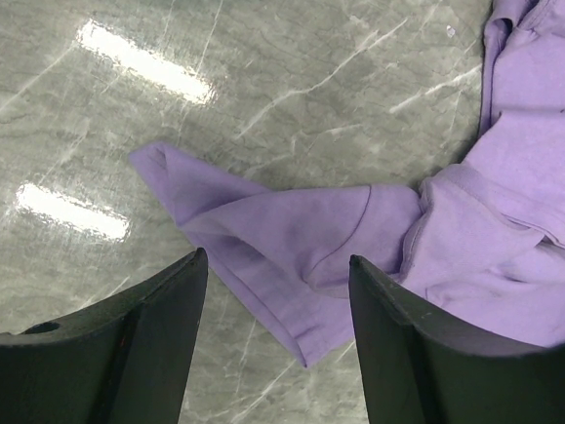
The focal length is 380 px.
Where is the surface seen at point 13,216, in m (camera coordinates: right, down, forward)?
(-0.145, 0.003, 0.207)

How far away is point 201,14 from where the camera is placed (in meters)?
0.209

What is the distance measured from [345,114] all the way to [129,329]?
7.77 inches

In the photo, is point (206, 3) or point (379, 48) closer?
point (206, 3)

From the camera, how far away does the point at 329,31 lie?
0.229m

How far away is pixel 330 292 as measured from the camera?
23.1cm

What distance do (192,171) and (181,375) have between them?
128 millimetres

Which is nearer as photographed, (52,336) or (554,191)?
(52,336)

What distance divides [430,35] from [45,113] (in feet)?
0.767

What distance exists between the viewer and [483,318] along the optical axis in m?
0.312

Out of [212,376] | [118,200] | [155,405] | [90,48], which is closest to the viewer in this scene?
[155,405]

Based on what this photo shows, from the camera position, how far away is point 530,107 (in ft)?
0.909

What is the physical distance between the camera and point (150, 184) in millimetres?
221

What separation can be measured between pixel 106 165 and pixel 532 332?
1.214ft

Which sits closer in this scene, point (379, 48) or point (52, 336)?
point (52, 336)

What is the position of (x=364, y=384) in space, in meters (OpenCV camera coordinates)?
(0.026, 0.054, 0.118)

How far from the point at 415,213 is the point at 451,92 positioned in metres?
0.096

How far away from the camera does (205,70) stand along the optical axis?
0.708 ft

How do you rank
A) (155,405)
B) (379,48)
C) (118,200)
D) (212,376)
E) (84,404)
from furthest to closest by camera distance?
1. (212,376)
2. (379,48)
3. (118,200)
4. (155,405)
5. (84,404)

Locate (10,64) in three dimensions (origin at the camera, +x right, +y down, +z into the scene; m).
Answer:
(-0.135, -0.073, 0.192)

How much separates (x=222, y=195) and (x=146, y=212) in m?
0.045

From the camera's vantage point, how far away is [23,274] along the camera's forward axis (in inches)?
8.46

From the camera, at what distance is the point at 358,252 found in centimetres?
22.4
